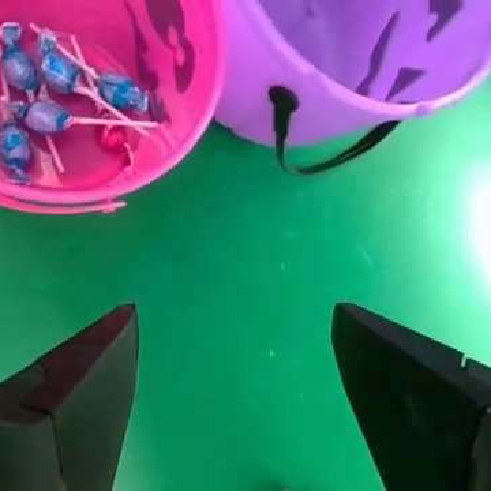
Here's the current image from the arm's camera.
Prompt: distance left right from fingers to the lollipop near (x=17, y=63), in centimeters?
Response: 11.9 left

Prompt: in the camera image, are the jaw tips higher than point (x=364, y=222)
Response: no

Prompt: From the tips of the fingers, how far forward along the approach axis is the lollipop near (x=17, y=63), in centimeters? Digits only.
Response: 18.7

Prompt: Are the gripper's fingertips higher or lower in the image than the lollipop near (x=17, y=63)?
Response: lower

